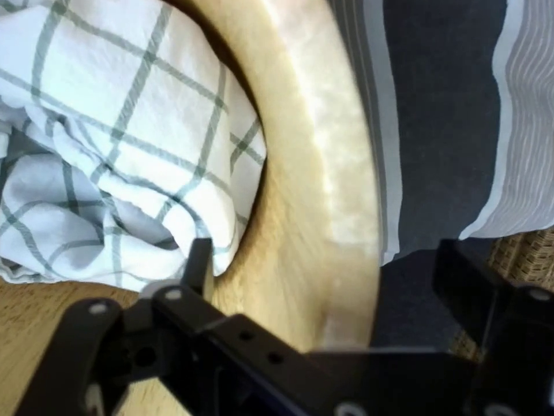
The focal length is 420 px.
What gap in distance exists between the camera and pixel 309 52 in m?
0.104

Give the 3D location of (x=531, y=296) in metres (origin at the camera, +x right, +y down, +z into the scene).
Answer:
(0.070, 0.024, 0.123)

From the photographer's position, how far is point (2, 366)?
22.5 cm

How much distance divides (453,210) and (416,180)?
0.049 metres

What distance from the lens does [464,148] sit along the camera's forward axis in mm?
293

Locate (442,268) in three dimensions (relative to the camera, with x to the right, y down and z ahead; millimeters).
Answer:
(61, 23, 163)

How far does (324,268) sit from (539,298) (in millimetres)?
59

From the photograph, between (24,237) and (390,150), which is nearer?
(24,237)

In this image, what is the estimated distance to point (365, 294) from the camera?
0.117m

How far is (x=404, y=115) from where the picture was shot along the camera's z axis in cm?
27.1

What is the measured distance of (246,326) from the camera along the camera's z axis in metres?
0.095

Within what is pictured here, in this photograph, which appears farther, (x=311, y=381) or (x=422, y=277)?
(x=422, y=277)

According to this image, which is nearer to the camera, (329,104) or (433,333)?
(329,104)

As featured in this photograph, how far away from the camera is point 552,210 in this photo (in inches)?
14.56

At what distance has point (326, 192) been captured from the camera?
11.3cm

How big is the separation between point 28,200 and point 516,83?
295mm
